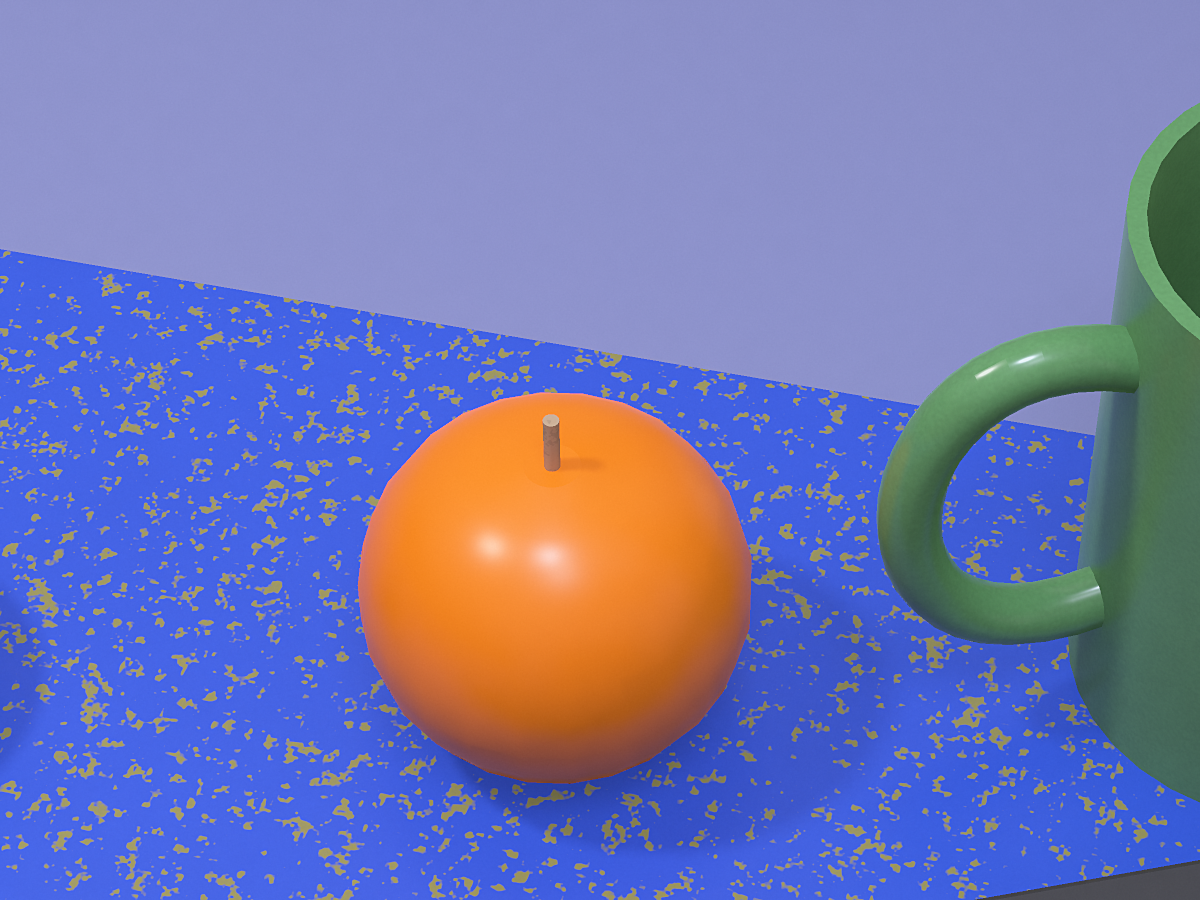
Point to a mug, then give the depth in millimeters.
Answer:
[1131, 487], 543 millimeters

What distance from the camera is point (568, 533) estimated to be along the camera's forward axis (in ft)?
1.774

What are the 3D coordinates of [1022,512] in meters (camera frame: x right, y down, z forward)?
(0.072, 0.011, 0.617)

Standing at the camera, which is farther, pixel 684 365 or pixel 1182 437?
pixel 684 365

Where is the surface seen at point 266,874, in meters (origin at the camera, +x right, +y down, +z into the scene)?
(-0.052, 0.067, 0.567)

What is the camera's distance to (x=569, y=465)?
21.57 inches

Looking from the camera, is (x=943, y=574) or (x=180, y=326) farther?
(x=180, y=326)

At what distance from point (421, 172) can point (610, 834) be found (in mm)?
157

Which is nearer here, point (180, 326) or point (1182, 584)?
point (1182, 584)

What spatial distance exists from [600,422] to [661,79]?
15.2cm

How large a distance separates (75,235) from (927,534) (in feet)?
0.645

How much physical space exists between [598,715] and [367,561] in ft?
0.146

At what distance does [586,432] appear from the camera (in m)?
0.554

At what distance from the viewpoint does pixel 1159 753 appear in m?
0.573

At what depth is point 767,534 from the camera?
61.4cm

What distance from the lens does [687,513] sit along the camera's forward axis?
0.550 m

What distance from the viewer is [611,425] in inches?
21.89

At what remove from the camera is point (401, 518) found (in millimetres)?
553
